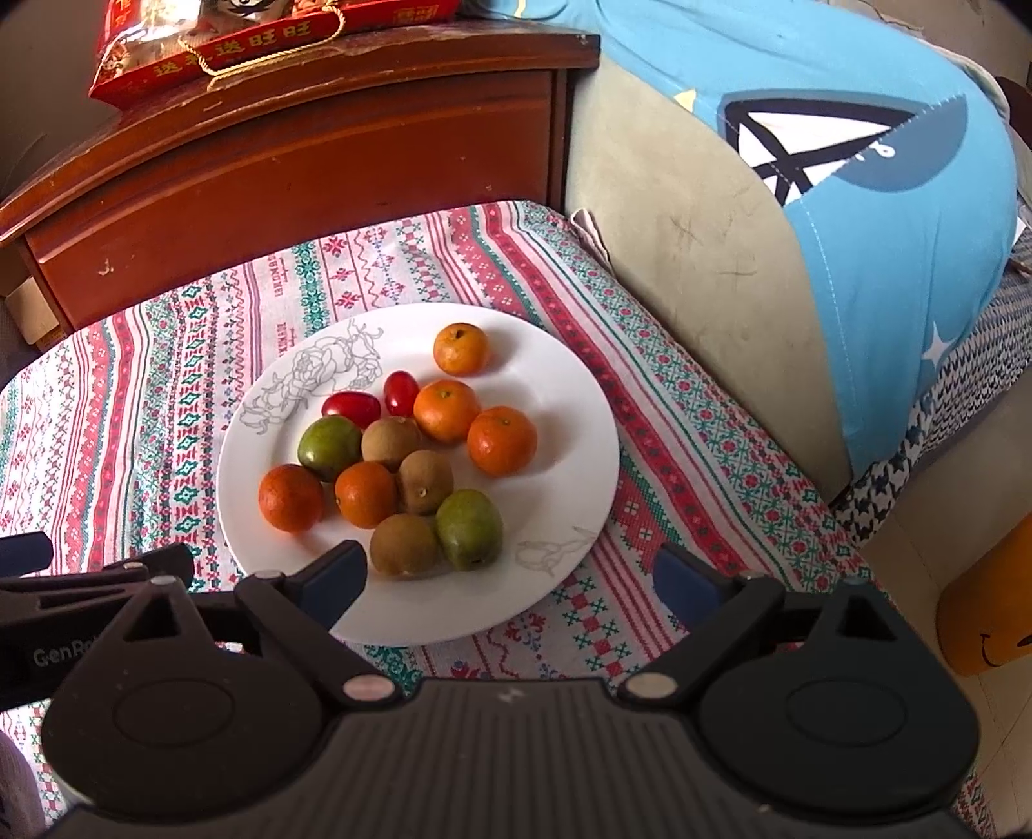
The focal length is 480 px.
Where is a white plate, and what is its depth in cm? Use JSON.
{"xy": [553, 508], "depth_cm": 21.4}
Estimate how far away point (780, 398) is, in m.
0.244
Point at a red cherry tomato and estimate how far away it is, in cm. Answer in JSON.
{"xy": [360, 406], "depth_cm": 23.2}
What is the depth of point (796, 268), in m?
0.202
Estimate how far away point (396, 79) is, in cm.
24.6
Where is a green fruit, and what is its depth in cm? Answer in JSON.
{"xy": [467, 519], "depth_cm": 18.8}
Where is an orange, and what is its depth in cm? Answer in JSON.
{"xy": [503, 438], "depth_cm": 21.4}
